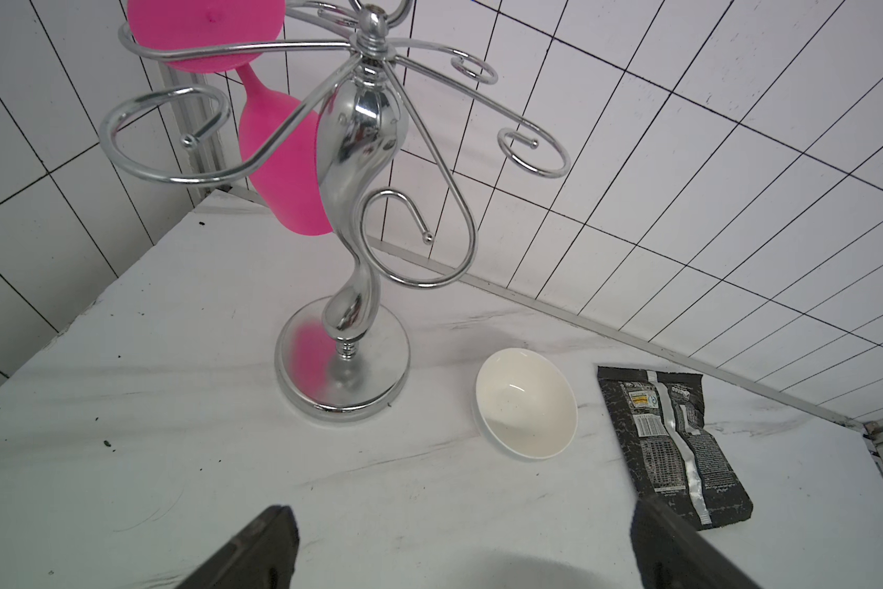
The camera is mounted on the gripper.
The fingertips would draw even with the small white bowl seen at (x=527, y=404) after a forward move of 27.3 cm.
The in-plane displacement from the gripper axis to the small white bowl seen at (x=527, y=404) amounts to 8.7 cm to the right and 19.1 cm down.
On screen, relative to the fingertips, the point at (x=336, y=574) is lower.
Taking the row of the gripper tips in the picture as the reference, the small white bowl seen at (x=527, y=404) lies above it.
